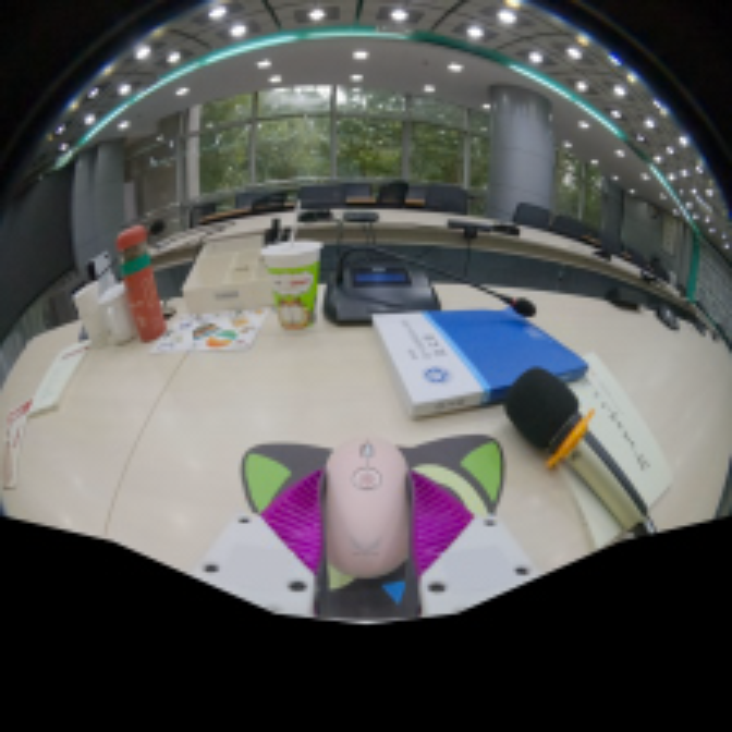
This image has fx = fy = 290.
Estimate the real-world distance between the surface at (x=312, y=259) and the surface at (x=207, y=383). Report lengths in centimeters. 22.4 cm
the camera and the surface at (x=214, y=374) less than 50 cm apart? yes
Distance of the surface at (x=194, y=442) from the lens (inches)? 10.3 in
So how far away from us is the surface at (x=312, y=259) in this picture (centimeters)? 38.1 cm
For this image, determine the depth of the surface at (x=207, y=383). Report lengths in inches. 13.4 in
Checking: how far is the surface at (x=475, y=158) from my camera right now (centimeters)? 419.4 cm
